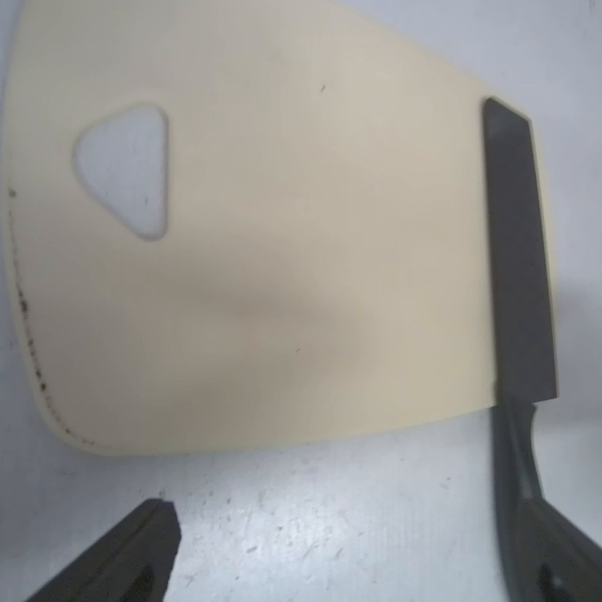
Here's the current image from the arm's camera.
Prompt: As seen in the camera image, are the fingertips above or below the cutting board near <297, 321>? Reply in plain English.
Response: In the camera image, the fingertips are below the cutting board near <297, 321>.

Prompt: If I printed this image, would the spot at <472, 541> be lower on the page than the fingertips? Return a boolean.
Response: True.

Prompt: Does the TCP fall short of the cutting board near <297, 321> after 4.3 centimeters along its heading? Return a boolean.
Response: true

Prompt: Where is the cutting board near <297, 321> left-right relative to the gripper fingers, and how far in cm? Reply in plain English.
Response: 0.3 centimeters to the left.

